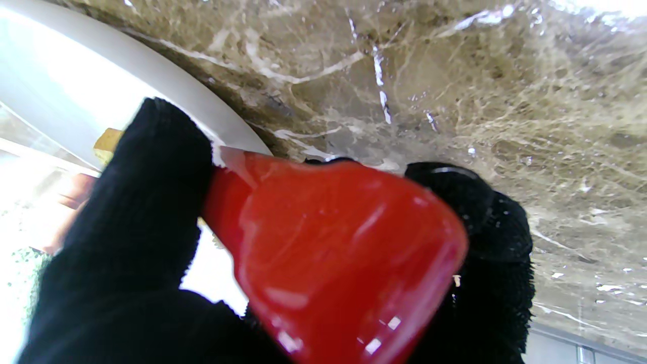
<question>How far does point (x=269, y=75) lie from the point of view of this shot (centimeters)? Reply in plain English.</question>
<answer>From the lens, point (x=269, y=75) is about 14.5 cm away.</answer>
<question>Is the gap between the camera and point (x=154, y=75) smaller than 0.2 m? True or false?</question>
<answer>true</answer>
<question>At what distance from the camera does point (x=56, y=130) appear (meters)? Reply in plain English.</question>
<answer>The estimated depth of point (x=56, y=130) from the camera is 0.243 m.</answer>
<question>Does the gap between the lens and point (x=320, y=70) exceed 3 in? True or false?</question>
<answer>true</answer>
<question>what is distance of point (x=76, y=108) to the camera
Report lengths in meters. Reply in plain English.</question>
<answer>Point (x=76, y=108) sits 0.228 m from the camera.</answer>
